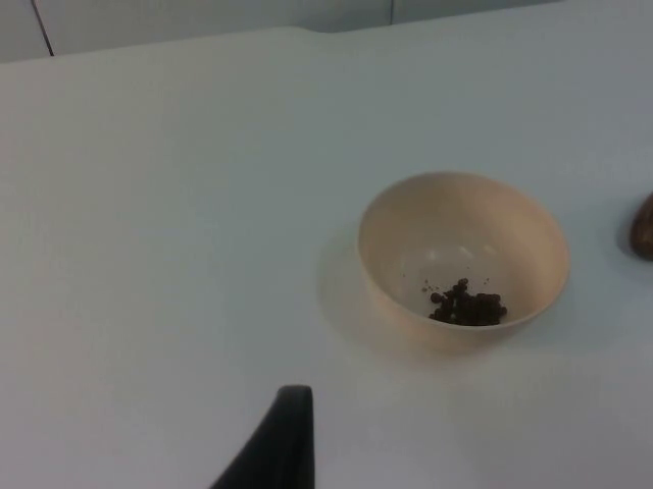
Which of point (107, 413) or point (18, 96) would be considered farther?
point (18, 96)

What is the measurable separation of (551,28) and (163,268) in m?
0.553

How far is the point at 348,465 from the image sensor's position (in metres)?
0.395

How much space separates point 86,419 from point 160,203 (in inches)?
7.98

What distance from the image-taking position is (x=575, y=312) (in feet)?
1.569

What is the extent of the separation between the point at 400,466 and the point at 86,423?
0.668ft

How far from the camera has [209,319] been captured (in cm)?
46.4

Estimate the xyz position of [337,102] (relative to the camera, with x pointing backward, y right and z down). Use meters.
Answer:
(-0.648, 0.007, -0.159)

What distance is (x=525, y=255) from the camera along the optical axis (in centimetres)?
46.7

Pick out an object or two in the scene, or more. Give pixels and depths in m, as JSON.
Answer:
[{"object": "bowl", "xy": [462, 258], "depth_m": 0.498}]

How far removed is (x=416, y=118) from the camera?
2.076ft

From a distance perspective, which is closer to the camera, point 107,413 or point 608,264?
point 107,413

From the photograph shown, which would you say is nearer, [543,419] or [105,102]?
[543,419]

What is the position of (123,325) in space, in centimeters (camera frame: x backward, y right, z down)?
(-45.9, -15.1, 5.1)

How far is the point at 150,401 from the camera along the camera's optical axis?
419mm

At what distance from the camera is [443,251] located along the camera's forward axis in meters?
0.499

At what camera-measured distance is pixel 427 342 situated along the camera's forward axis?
435 millimetres

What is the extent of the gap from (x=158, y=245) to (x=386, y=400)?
22.5 cm
